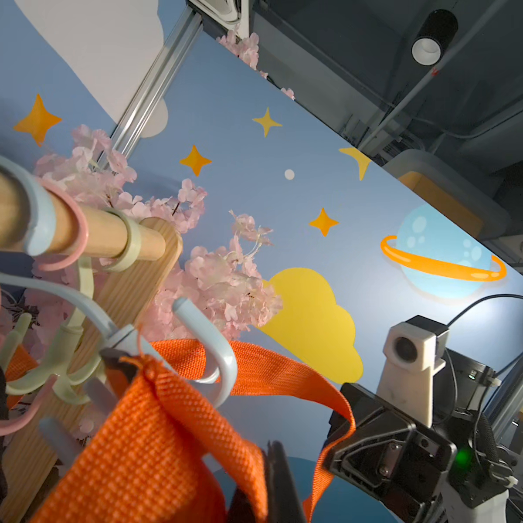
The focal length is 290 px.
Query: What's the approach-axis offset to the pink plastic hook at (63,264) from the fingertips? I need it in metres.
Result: about 0.070 metres
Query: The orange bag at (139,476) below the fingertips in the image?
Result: yes
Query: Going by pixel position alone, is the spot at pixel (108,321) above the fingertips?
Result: yes
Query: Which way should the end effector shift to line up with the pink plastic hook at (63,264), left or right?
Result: left
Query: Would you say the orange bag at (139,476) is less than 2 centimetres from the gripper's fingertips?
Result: no
